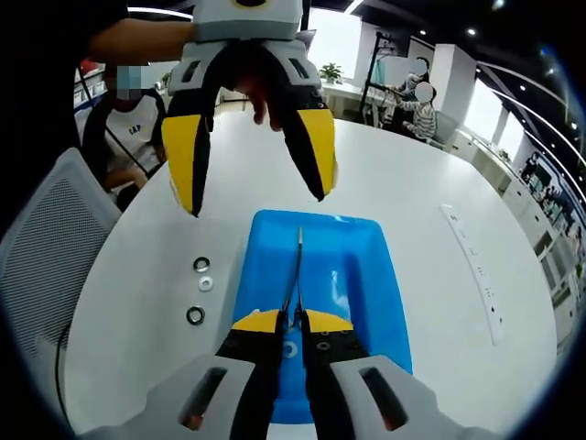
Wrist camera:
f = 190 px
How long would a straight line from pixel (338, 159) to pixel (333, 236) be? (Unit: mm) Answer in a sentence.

Going straight from pixel (338, 159) to pixel (333, 236) covers 243 millimeters.

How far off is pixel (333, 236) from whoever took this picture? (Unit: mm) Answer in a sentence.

Pixel (333, 236) lies at roughly 194 millimeters from the camera.

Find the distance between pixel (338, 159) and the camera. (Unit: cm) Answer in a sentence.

The depth of pixel (338, 159) is 38 centimeters.

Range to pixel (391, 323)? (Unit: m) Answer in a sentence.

The distance from the camera to pixel (391, 323) is 0.12 meters.

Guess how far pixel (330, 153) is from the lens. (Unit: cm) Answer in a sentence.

The camera is separated from pixel (330, 153) by 9 centimeters.

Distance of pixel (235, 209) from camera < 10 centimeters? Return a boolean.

false

